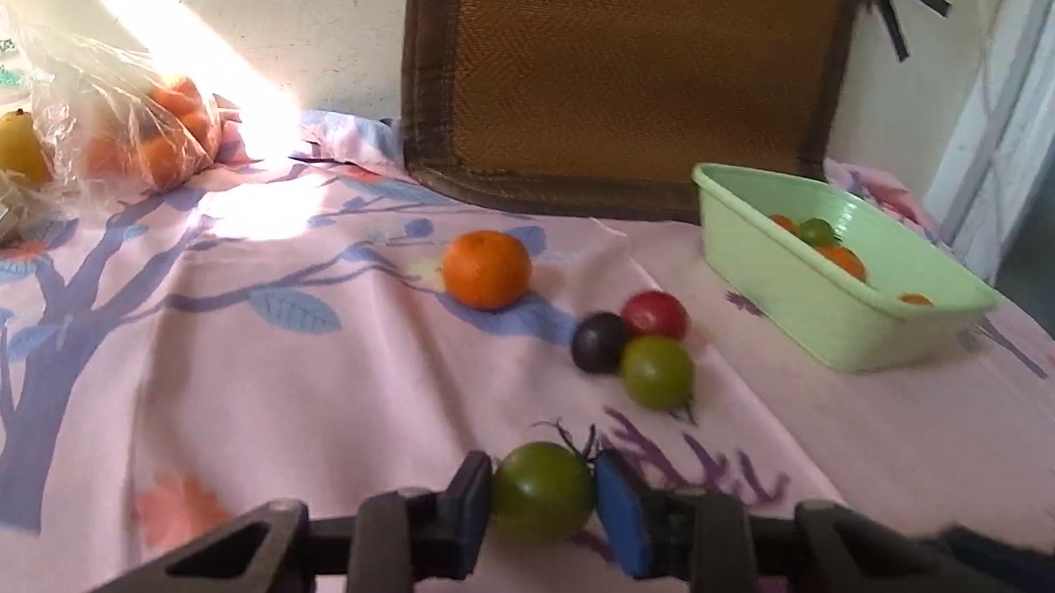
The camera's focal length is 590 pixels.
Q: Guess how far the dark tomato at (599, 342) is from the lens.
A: Roughly 22 cm
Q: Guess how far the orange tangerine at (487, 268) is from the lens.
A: Roughly 24 cm
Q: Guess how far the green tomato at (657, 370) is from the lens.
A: Roughly 21 cm
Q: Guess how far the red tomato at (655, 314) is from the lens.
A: Roughly 24 cm
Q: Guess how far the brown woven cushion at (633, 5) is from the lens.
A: Roughly 38 cm
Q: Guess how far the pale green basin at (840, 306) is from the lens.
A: Roughly 26 cm
